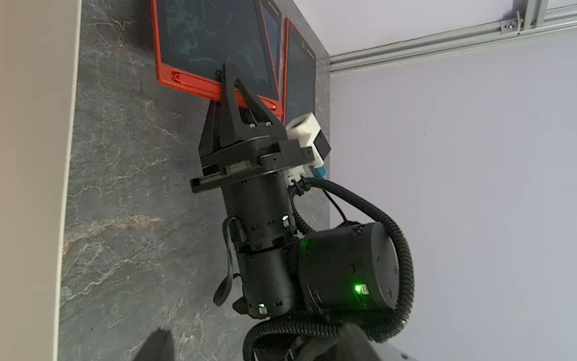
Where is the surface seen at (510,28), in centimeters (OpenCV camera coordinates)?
(43.3, -28.6, 76.3)

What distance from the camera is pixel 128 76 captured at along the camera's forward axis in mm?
307

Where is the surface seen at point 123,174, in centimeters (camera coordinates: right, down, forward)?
(-14.1, -0.5, 30.1)

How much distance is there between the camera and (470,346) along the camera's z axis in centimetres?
75.6

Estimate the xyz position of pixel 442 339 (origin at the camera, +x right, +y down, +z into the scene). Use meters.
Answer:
(0.284, 0.278, 0.776)

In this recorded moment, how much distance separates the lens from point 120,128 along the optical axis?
29.8cm

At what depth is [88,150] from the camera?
271mm

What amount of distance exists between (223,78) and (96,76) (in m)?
0.104

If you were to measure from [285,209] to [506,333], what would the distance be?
632mm

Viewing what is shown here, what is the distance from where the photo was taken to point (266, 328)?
0.930 feet

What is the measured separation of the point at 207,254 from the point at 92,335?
0.148 meters

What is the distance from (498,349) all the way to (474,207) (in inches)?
9.24

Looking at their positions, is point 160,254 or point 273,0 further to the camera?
point 273,0

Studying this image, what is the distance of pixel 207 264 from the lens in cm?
40.6

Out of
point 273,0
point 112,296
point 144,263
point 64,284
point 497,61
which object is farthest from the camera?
point 497,61

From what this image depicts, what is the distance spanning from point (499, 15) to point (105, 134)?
2.587 feet

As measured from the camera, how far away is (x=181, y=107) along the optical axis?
0.371 meters

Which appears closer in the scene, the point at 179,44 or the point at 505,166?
the point at 179,44

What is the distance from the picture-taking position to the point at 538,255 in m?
0.732

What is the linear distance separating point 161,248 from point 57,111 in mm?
189

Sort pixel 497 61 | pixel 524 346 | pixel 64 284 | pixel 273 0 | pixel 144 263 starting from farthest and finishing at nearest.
pixel 497 61 → pixel 524 346 → pixel 273 0 → pixel 144 263 → pixel 64 284

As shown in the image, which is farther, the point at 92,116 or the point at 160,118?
the point at 160,118

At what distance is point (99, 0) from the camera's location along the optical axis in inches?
10.96
